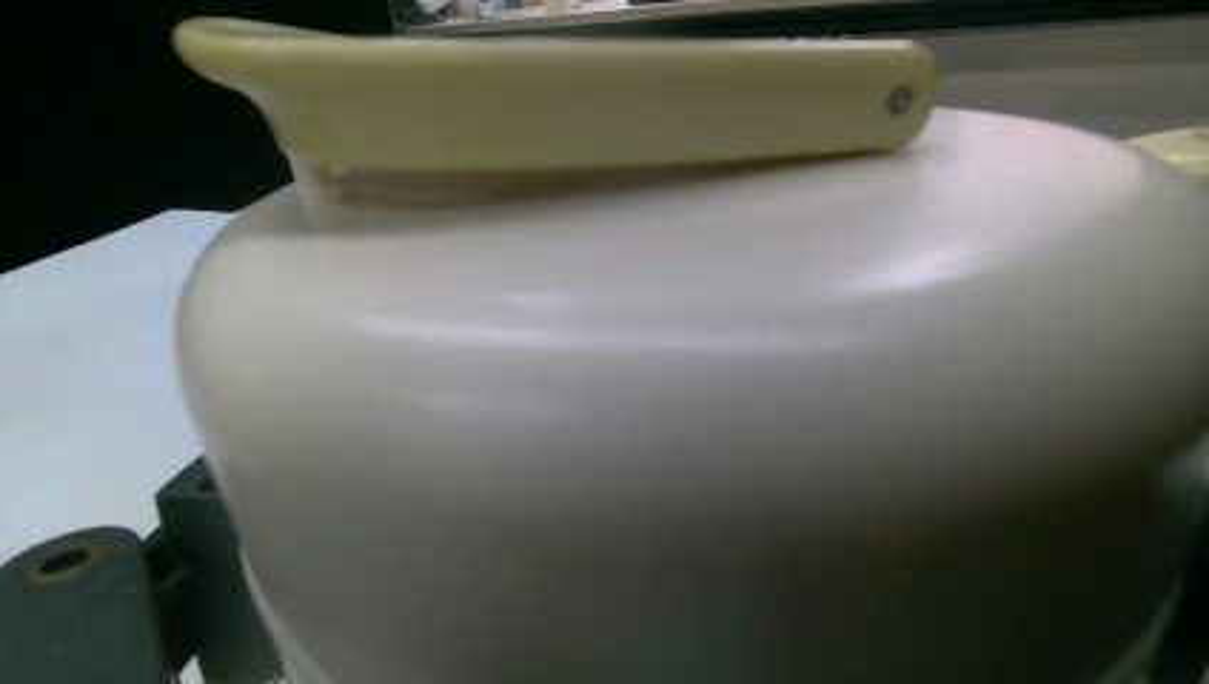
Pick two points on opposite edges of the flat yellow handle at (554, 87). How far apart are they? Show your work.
True size ≈ 1.2 cm
Opposite edges: (552, 165), (556, 40)
Size in pixels = √((556 − 552)² + (165 − 40)²) = 125 px
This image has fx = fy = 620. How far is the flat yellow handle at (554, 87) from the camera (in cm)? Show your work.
Depth = focal length × true size ÷ size in pixels = 620 × 1.2 ÷ 125 = 6.0 cm
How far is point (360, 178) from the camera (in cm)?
6.9
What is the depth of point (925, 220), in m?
0.060
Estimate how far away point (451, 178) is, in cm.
6.8
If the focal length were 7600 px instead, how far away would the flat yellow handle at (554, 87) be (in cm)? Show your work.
Depth = focal length × true size ÷ size in pixels = 7600 × 1.2 ÷ 125 = 73.0 cm
